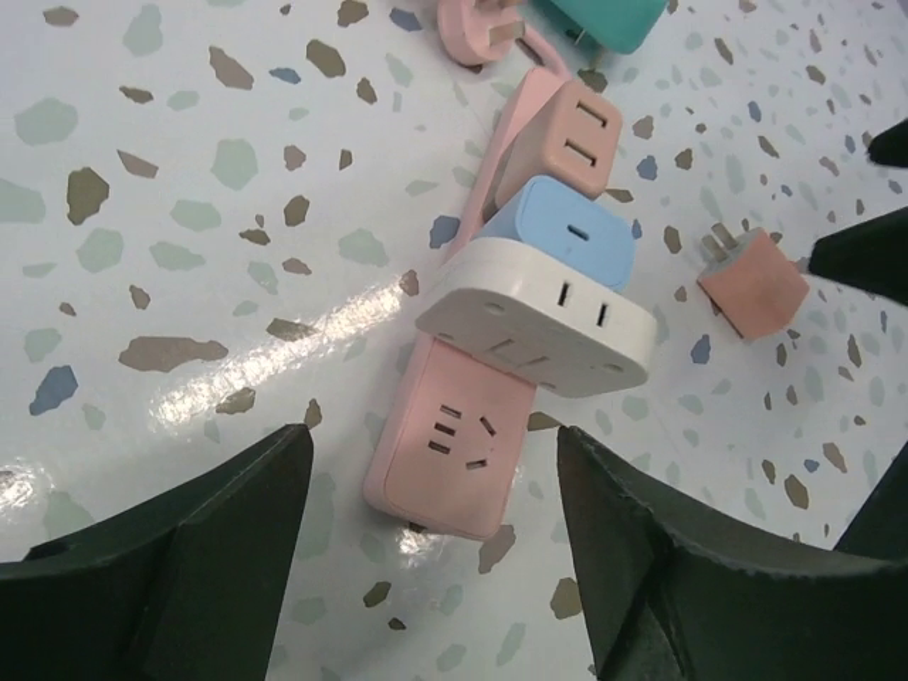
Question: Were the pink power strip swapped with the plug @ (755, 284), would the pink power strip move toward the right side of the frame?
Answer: Yes

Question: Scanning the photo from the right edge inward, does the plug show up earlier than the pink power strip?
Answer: Yes

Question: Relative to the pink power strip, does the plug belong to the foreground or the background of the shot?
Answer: The background

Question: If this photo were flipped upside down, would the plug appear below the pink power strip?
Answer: Yes

